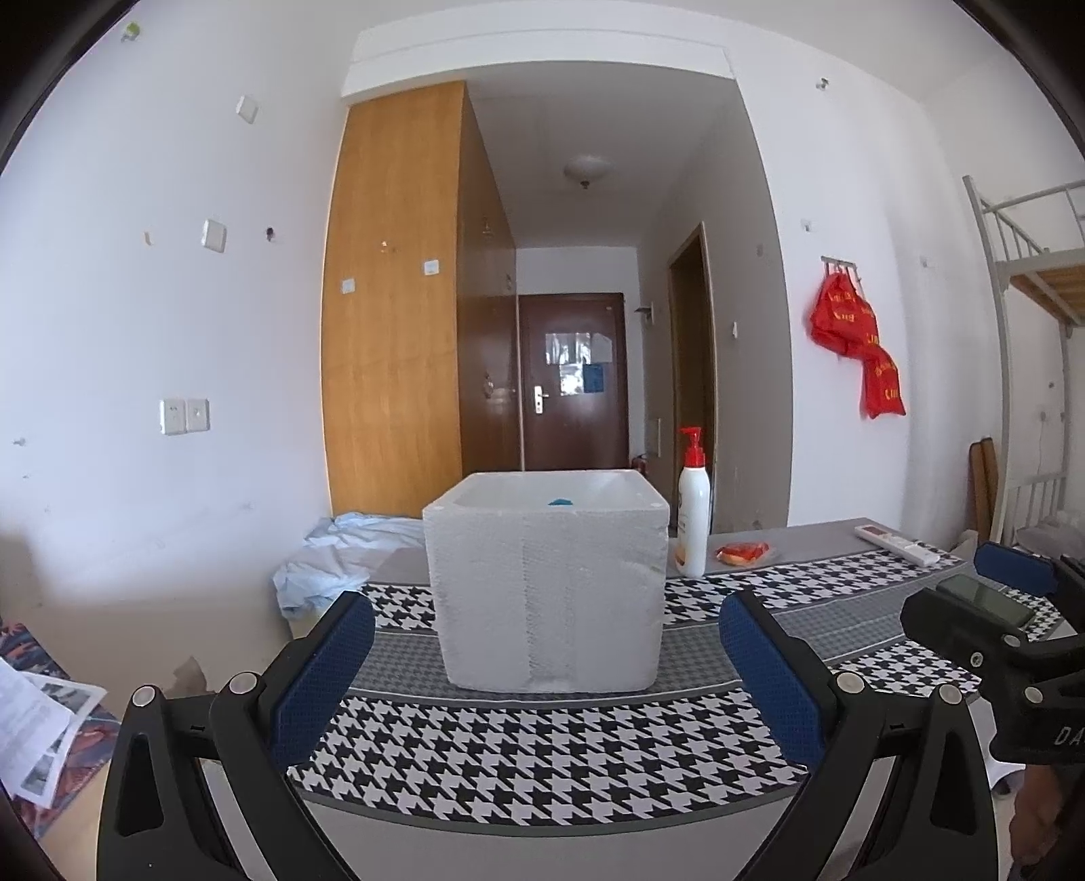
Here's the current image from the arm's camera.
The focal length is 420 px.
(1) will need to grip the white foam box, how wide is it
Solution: 175 mm
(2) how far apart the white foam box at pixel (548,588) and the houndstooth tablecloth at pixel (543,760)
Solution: 127 mm
